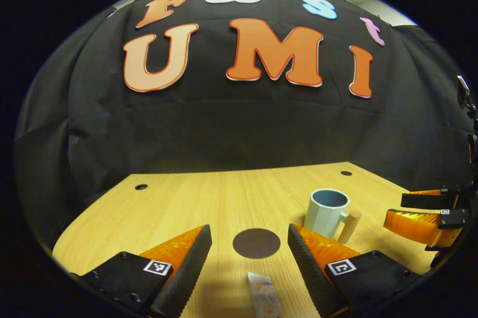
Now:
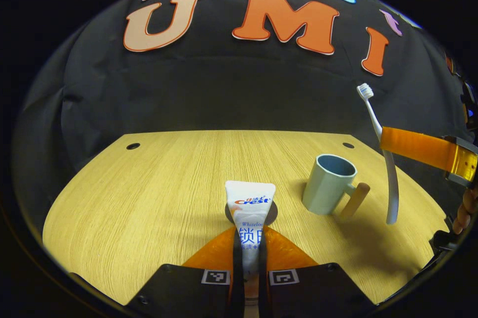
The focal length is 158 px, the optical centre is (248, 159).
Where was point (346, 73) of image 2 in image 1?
[336, 102]
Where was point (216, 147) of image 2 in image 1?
[221, 188]
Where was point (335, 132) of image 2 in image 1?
[332, 162]
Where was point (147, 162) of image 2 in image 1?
[157, 202]
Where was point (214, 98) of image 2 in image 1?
[214, 140]
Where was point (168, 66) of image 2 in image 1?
[169, 109]
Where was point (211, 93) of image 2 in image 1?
[211, 135]
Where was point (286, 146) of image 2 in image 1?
[287, 182]
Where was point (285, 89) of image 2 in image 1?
[281, 127]
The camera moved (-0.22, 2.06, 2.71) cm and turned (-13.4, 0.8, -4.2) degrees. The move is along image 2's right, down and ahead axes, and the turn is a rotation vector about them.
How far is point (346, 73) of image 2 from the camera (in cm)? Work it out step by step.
In image 1: (336, 102)
Lens distortion: too large to triangulate
Depth by eye ≈ 41.0 cm
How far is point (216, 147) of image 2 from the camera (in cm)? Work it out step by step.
In image 1: (221, 188)
Lens distortion: too large to triangulate
Depth by eye ≈ 46.5 cm
